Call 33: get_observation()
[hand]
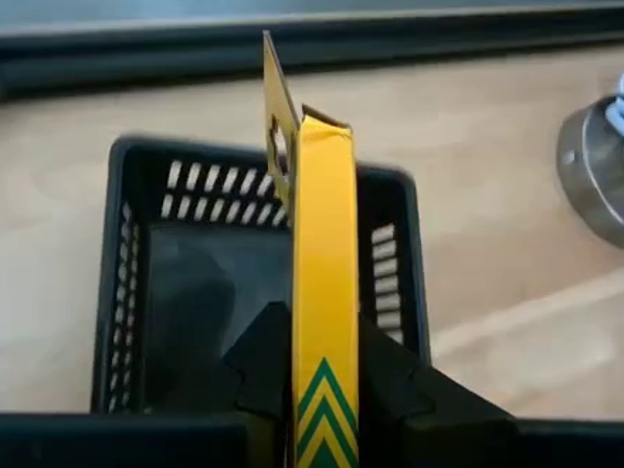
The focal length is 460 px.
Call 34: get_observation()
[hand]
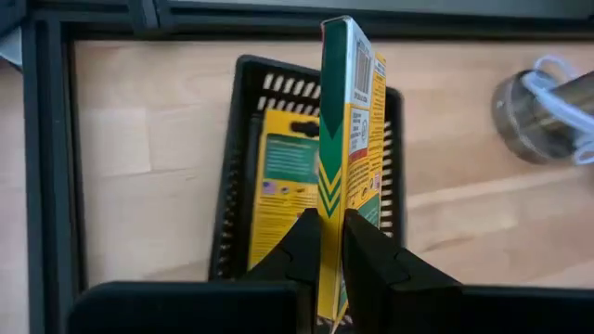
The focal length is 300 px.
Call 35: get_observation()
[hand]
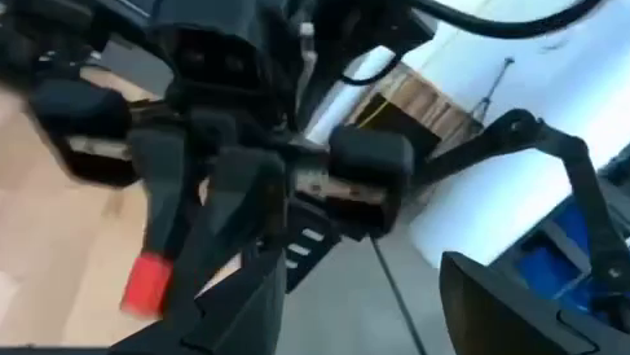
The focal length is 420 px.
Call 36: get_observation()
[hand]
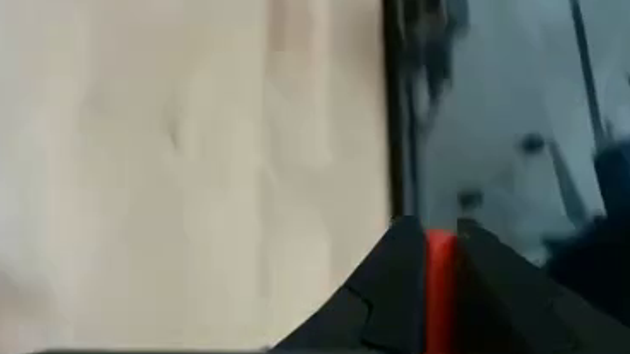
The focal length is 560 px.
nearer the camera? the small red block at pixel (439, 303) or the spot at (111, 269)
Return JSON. {"result": "small red block at pixel (439, 303)"}
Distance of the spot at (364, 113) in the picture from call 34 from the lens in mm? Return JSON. {"result_mm": 107}
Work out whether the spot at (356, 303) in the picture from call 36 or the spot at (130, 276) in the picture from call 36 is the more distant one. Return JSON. {"result": "spot at (130, 276) in the picture from call 36"}
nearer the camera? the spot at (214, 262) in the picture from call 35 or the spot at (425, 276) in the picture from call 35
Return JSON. {"result": "spot at (214, 262) in the picture from call 35"}
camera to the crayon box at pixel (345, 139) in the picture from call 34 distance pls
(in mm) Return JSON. {"result_mm": 90}
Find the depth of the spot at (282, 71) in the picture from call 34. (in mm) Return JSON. {"result_mm": 189}
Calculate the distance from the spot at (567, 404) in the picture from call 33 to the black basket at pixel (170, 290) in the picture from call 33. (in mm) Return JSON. {"result_mm": 216}
